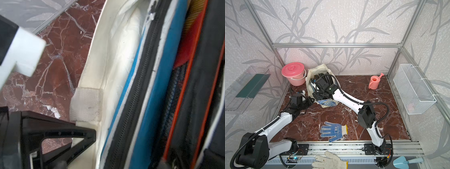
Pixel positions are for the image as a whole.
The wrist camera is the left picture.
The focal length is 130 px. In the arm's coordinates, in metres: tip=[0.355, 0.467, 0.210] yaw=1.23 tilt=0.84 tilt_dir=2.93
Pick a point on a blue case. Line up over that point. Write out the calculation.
Blue case: pixel (152, 94)
Where the gripper would land: (114, 165)
Offset right in the image ≈ 0.033 m
Offset up in the image ≈ 0.052 m
Image right, in the arm's axes = (cos(yaw), sin(yaw)) = (cos(1.23), sin(1.23)) = (0.334, 0.942)
Image up, in the arm's axes = (-sin(yaw), cos(yaw)) = (-0.942, 0.334)
Move = offset right × image right + offset up × image up = 0.033 × (0.334, 0.942) + 0.052 × (-0.942, 0.334) = (-0.038, 0.048) m
New position = tip + move = (0.355, 0.467) + (-0.038, 0.048) = (0.317, 0.515) m
Distance to move = √((-0.038)² + 0.048²) = 0.061 m
Lined up before the move (within 0.02 m)? 0.061 ≥ 0.02, so no
